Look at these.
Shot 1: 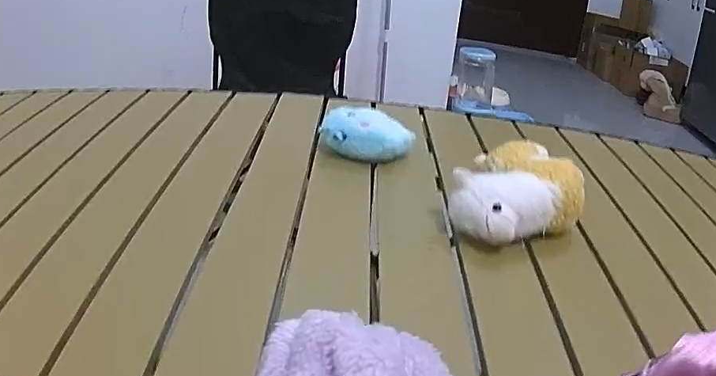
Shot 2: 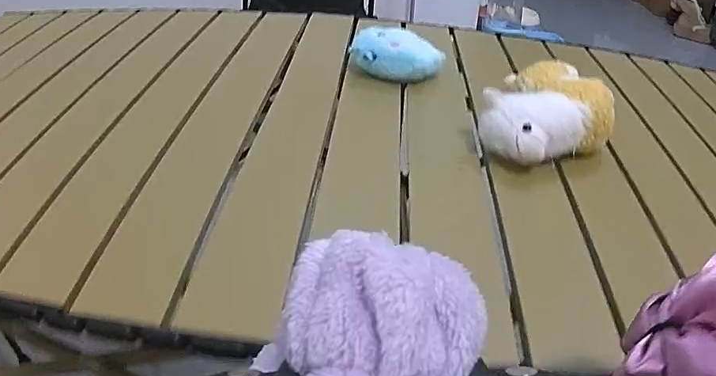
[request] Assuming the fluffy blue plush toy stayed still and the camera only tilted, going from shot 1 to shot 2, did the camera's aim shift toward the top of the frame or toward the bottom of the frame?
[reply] toward the bottom of the frame
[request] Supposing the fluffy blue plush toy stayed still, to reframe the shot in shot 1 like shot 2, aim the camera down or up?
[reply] down
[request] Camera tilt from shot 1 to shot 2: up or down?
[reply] down
